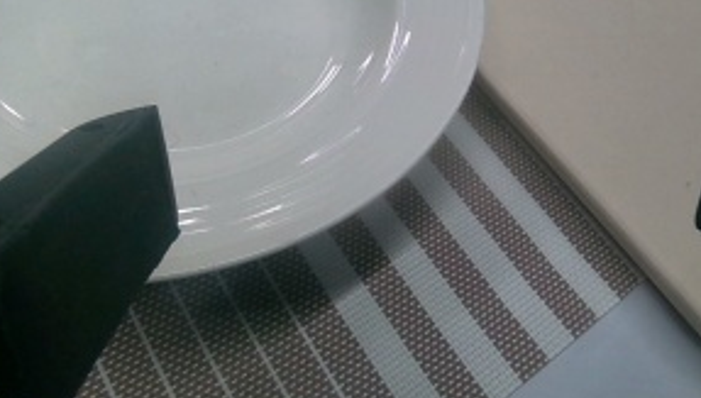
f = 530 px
Measured from the camera, the spot at pixel <690, 179> is 188mm away.
Of the beige tray seen at <677, 64> and the striped placemat seen at <374, 369>, the more remote from the camera is the beige tray.
The distance from the camera to the white deep plate seen at <179, 64> comes out to 194mm.
From the camera's viewpoint, the closer of the spot at pixel <167, 94> and the spot at pixel <86, 218> is the spot at pixel <86, 218>.
Checking the spot at pixel <155, 23> against the spot at pixel <421, 64>, the farther from the camera turns out to be the spot at pixel <155, 23>.
The distance from the camera to the spot at pixel <152, 223> is 84mm.
From the look of it, the spot at pixel <692, 267> is 173mm from the camera.
